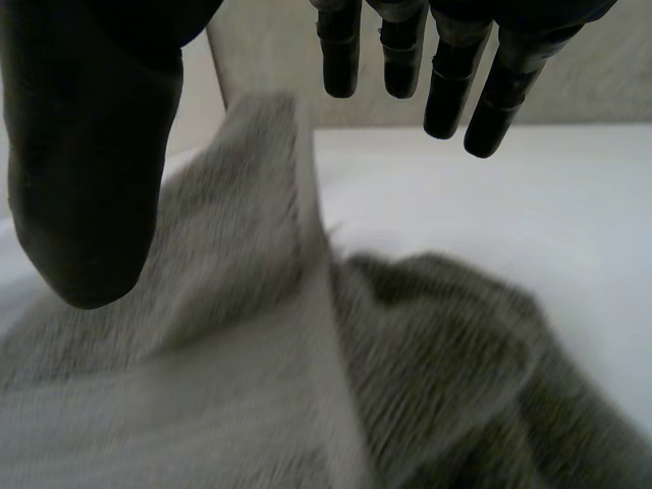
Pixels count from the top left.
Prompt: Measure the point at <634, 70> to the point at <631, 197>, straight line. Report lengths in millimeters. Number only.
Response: 274

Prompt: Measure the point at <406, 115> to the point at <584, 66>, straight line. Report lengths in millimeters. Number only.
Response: 266

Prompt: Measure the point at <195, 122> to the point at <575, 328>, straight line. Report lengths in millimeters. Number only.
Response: 810

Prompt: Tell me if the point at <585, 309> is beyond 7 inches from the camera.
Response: Yes.

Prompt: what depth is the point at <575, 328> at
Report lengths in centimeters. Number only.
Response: 24.6

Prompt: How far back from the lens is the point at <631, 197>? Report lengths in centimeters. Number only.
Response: 35.2

